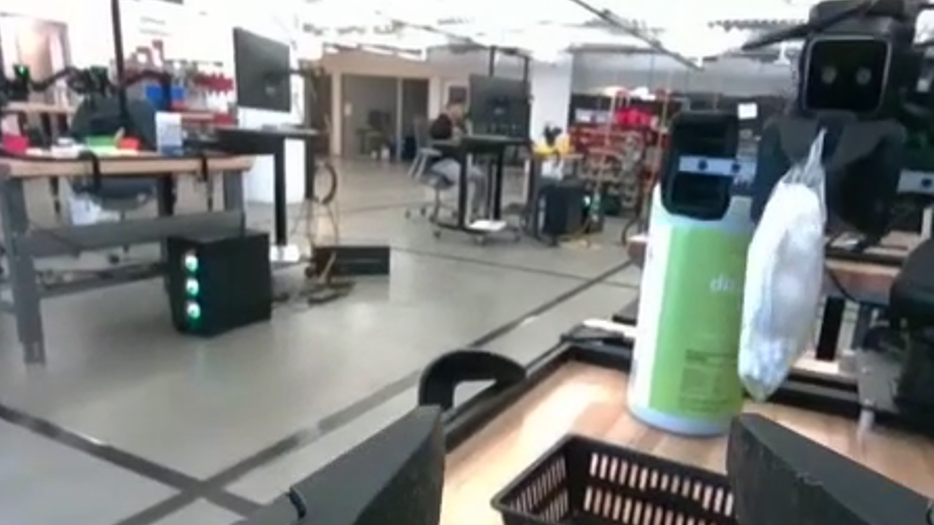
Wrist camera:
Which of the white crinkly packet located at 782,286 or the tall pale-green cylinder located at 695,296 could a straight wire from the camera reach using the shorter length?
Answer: the white crinkly packet
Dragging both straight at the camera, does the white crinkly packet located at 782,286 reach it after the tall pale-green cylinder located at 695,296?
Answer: no
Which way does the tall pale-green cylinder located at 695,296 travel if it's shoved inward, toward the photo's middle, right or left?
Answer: left
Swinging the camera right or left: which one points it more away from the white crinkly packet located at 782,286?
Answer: left
